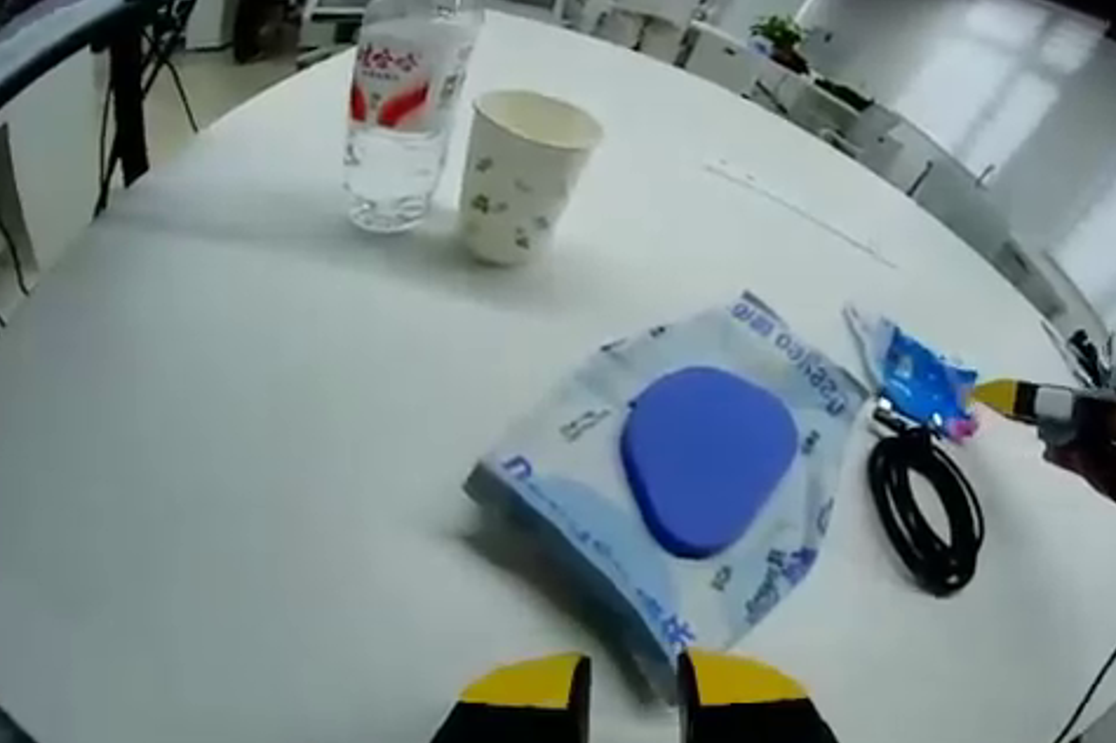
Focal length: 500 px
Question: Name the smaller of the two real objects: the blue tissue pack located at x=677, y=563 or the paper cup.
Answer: the paper cup

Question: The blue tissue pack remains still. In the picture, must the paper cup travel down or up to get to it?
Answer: down

